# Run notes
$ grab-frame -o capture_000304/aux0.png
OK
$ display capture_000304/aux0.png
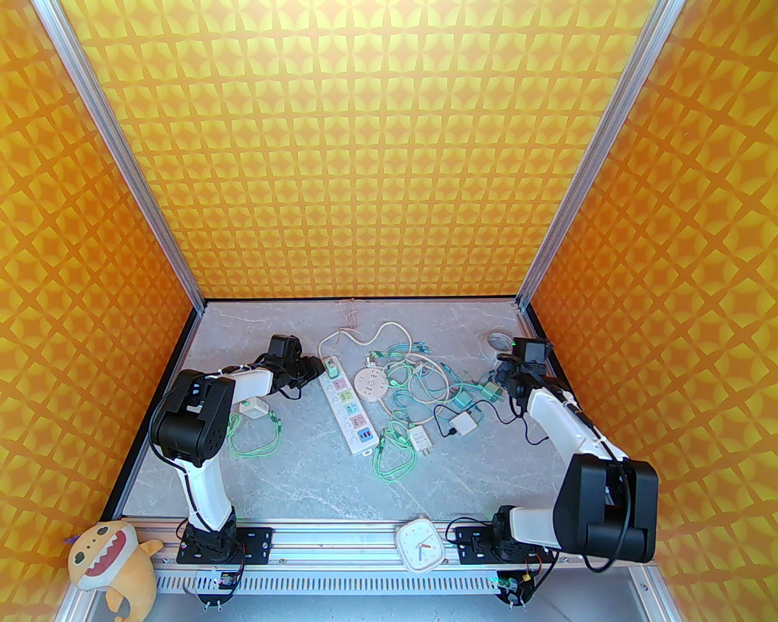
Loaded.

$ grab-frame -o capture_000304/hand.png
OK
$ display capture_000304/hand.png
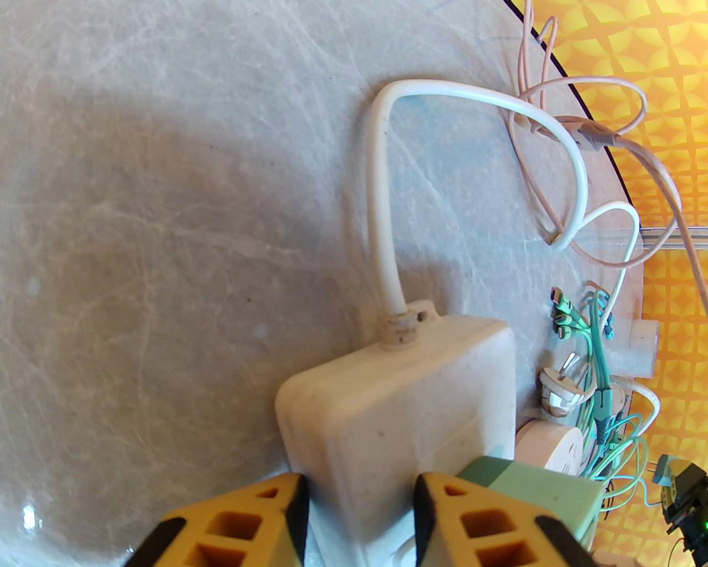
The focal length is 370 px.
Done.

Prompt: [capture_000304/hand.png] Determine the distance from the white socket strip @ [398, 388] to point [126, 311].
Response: approximately 0.067 metres

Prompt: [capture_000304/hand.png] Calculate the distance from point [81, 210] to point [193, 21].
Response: approximately 0.063 metres

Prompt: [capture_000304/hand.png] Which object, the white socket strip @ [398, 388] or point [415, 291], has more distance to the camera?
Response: point [415, 291]

